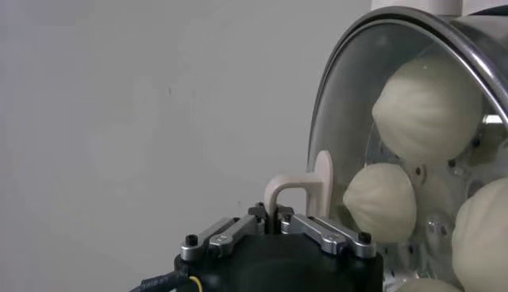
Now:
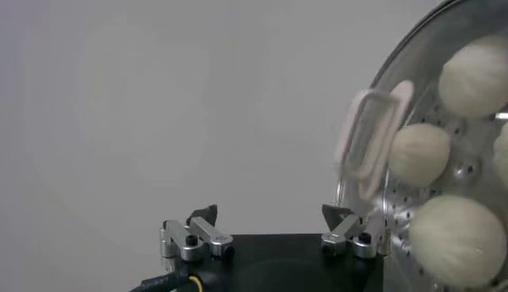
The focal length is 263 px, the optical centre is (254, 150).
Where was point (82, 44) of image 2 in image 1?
[15, 142]
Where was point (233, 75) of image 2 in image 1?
[180, 127]
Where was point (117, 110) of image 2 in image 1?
[74, 198]
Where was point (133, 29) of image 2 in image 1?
[62, 111]
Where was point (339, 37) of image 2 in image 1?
[279, 51]
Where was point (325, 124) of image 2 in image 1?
[293, 147]
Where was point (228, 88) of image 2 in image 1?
[179, 141]
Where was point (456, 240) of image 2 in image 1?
out of view
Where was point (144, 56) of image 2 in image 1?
[81, 136]
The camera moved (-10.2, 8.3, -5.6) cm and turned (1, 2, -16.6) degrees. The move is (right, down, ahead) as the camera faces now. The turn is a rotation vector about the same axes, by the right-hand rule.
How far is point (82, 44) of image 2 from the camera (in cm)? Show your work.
Same point in image 1: (15, 142)
Lens distortion: small
With the camera's turn undone = (15, 142) rotated by (-1, -2, 16.6) degrees = (11, 75)
Disparity in x = 11 - 82 = -71 px
Pixels from centre = 11 - 254 = -243 px
Depth = (focal length · move right - pixels from centre · move ahead) / disparity = (263 · (-10.2) - (-243) · (-5.6)) / (-71) = (-2682.6 - 1360.8) / (-71) = -4043.4 / (-71) = 56.9 cm
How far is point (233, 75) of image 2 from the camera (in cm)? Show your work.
Same point in image 1: (180, 127)
Lens distortion: small
With the camera's turn undone = (180, 127) rotated by (-1, -2, 16.6) degrees = (179, 110)
Disparity in x = 179 - 233 = -54 px
Pixels from centre = 179 - 254 = -75 px
Depth = (focal length · move right - pixels from centre · move ahead) / disparity = (263 · (-10.2) - (-75) · (-5.6)) / (-54) = (-2682.6 - 420) / (-54) = -3102.6 / (-54) = 57.5 cm
